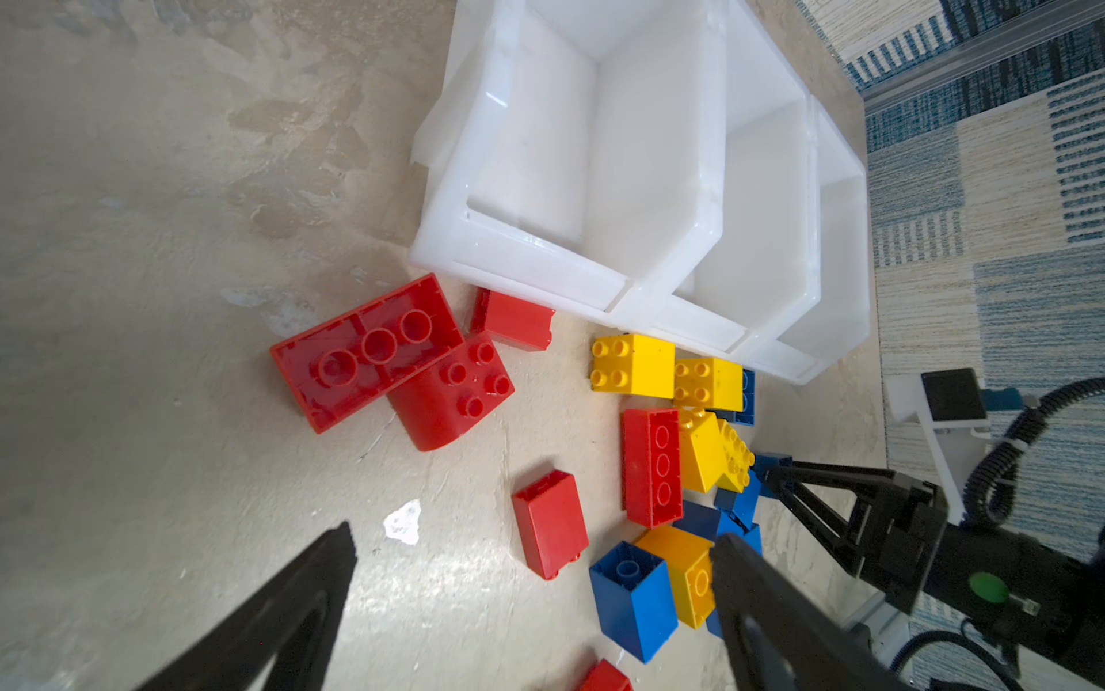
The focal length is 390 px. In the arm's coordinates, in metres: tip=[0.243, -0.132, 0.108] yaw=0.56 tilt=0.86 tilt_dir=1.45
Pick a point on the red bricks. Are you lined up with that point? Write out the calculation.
Red bricks: pixel (365, 353)
Where the gripper would land, going straight down: (412, 488)
Error right in the image ~ -0.028 m
Error up in the image ~ 0.052 m
Image right, in the arm's axes = (cos(yaw), sin(yaw)) = (cos(0.56), sin(0.56)) = (0.847, 0.531)
Image up, in the arm's axes = (-sin(yaw), cos(yaw)) = (-0.531, 0.847)
Move = error right * image right + error up * image up = -0.028 * (0.847, 0.531) + 0.052 * (-0.531, 0.847) = (-0.051, 0.029) m
Goal = tip + move = (0.243, -0.132) + (-0.051, 0.029) = (0.192, -0.103) m
Length of the move = sqrt((-0.051)**2 + 0.029**2) = 0.059 m
Lined up (within 0.02 m)? 0.059 >= 0.02, so no
